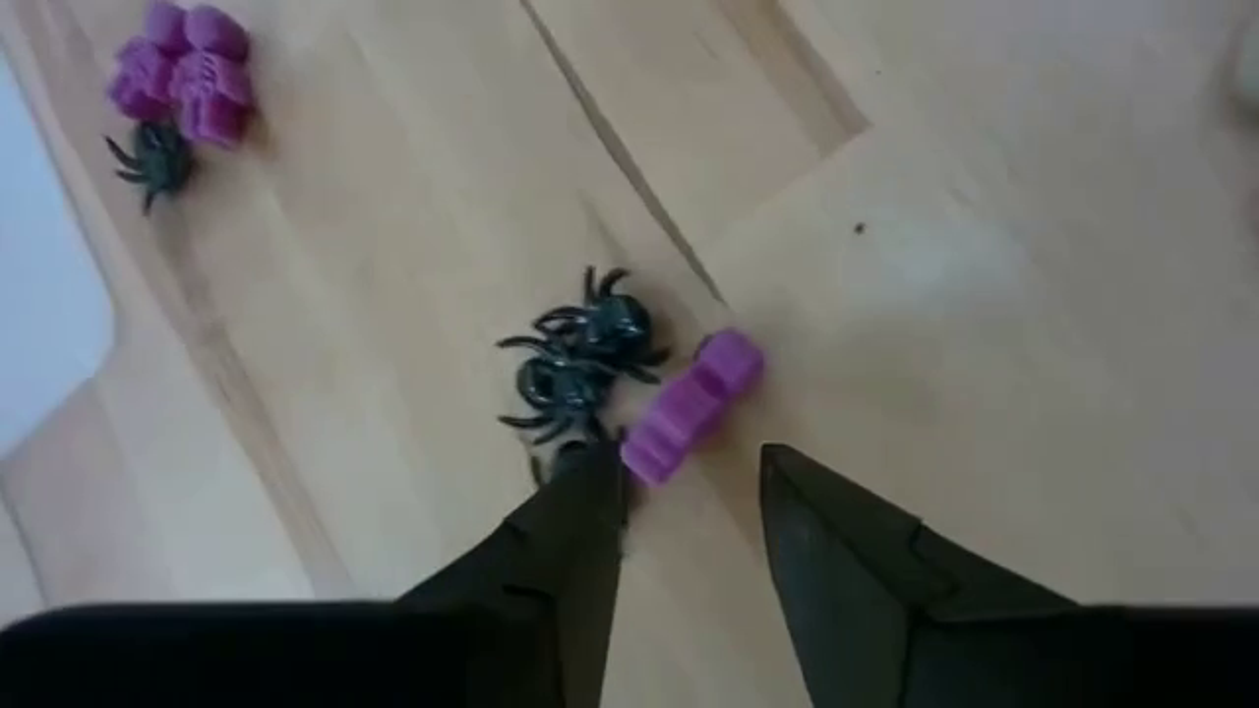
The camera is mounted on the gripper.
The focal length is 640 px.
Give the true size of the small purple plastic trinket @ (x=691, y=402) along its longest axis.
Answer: Around 3.6 centimetres.
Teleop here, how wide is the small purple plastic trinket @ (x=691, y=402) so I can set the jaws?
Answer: Around 1.3 centimetres.
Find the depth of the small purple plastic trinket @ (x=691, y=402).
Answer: Around 12.5 centimetres.
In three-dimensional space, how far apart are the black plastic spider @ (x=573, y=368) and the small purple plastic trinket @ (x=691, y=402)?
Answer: Around 2.9 centimetres.
